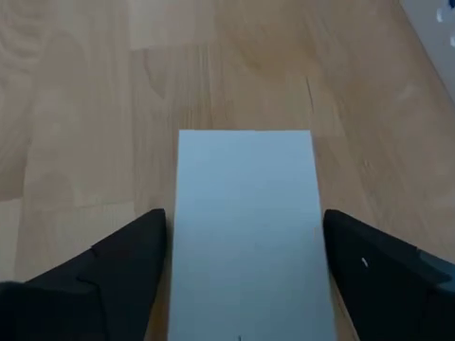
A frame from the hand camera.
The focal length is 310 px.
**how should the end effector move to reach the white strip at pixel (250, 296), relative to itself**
0.001 m right, 0.009 m down and 0.026 m back

